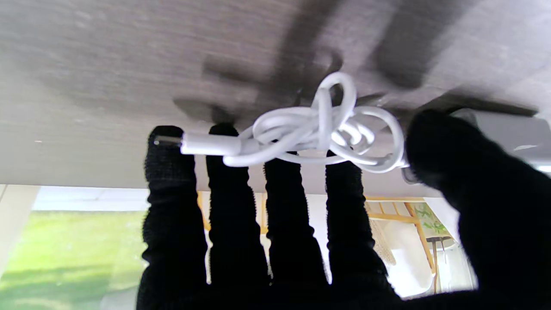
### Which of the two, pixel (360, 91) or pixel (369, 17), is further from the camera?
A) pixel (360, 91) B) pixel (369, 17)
A

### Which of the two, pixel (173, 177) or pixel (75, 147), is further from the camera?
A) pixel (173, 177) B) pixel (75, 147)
B

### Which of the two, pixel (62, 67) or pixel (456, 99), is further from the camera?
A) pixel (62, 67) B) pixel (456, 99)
B

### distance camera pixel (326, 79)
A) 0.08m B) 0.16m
A

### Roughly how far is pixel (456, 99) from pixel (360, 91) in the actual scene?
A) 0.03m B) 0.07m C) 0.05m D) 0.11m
C

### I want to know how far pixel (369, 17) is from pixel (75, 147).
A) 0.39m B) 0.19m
B

